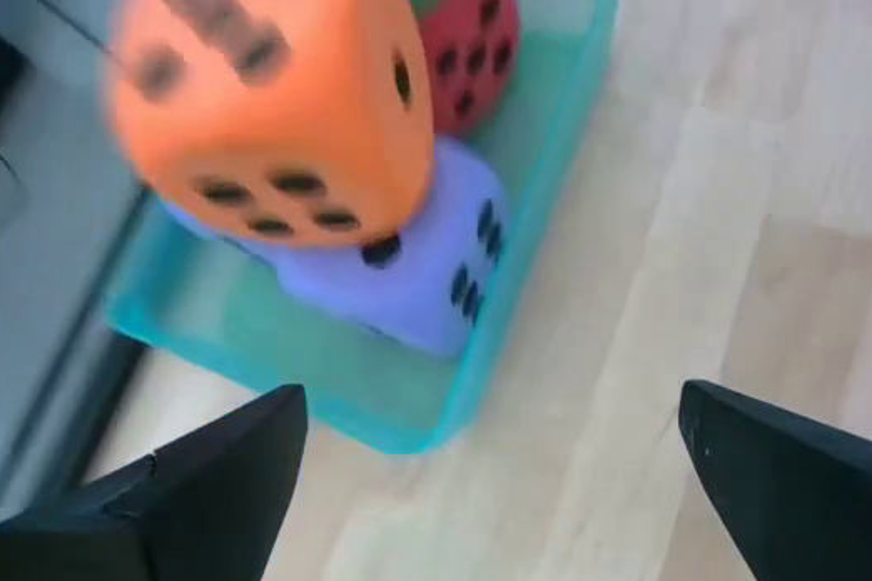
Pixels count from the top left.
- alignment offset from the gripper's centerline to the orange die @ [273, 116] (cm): 5.2 to the left and 5.4 up
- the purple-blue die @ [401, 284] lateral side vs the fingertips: left
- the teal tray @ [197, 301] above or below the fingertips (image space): above
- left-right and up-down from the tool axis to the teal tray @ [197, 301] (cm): 15.8 to the left and 5.3 down
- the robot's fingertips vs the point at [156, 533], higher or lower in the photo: higher
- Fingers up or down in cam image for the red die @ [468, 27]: up
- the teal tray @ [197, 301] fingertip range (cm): 26.8
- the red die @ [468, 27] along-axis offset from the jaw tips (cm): 15.9
